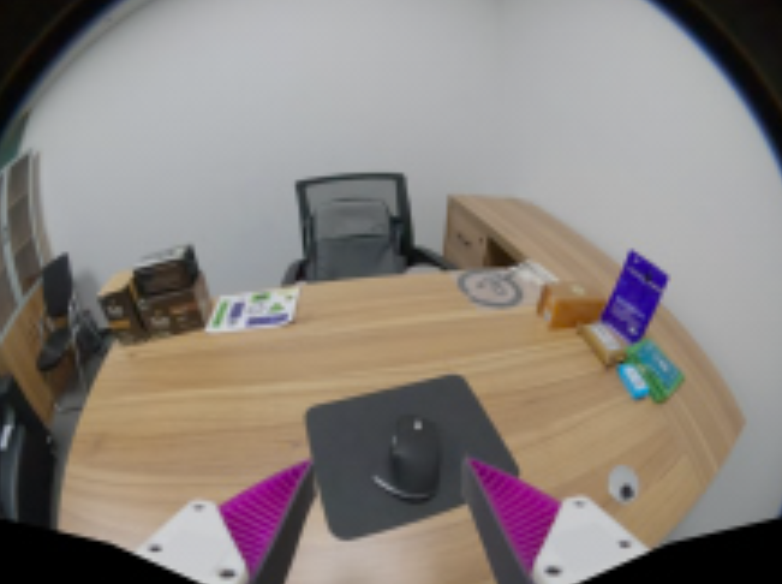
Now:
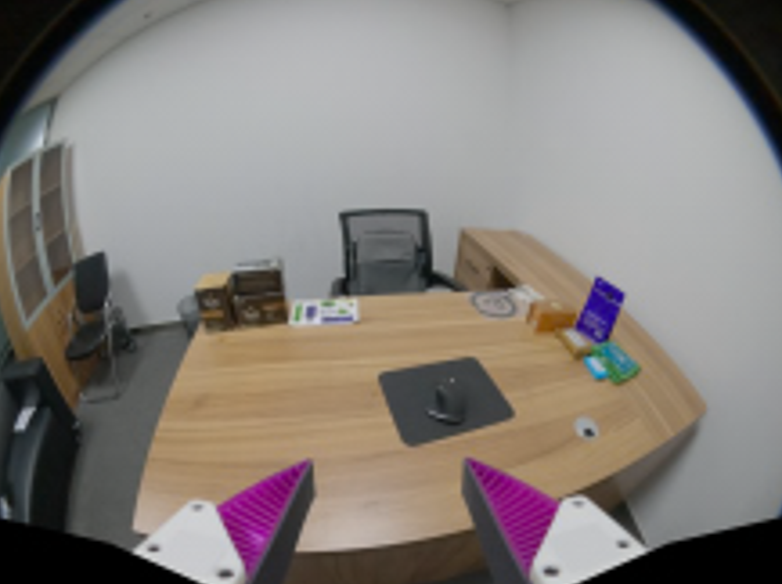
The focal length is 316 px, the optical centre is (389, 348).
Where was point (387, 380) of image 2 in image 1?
[316, 420]
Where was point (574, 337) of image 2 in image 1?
[603, 335]
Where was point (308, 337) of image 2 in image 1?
[226, 348]
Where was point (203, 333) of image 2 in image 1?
[116, 347]
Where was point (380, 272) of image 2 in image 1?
[345, 250]
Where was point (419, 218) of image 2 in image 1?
[395, 182]
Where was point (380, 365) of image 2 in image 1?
[313, 393]
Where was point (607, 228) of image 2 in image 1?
[626, 194]
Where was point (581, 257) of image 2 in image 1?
[595, 228]
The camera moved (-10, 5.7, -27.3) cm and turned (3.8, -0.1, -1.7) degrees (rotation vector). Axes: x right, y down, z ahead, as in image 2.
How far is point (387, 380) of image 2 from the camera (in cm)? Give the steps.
In image 1: (316, 420)
Lens distortion: small
Without the rotation = (316, 420) rotated by (-3.8, 0.1, 1.7) degrees = (313, 440)
Parallax in x = 313 - 387 = -74 px
Pixels from centre = 313 - 389 = -76 px
Depth = (focal length * move right - pixels from centre * move ahead) / parallax = (316 * (-10) - (-76) * (-27.3)) / (-74) = (-3160 - 2074.8) / (-74) = -5234.8 / (-74) = 70.7 cm
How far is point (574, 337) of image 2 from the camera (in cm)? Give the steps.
In image 1: (603, 335)
Lens distortion: too large to triangulate
Depth ~ 83.1 cm
